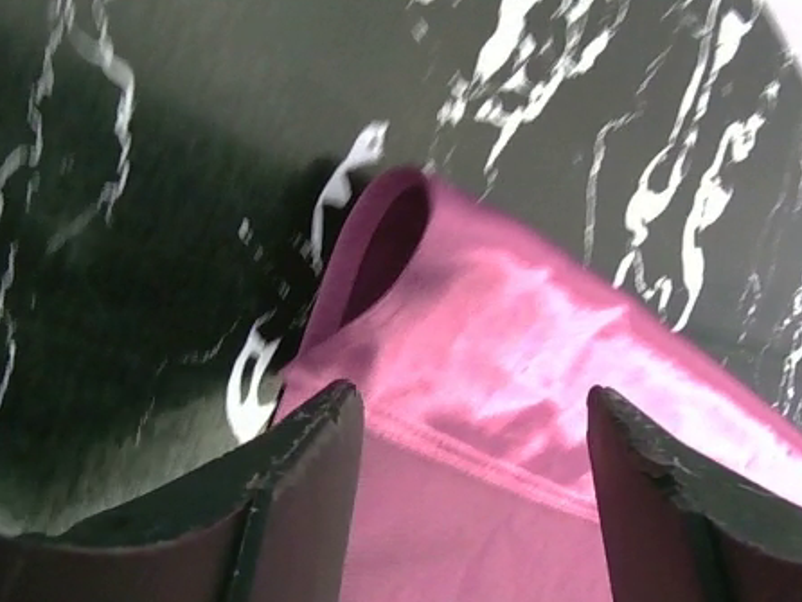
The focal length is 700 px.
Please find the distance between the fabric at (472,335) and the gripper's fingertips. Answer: Close to 3.5 centimetres.
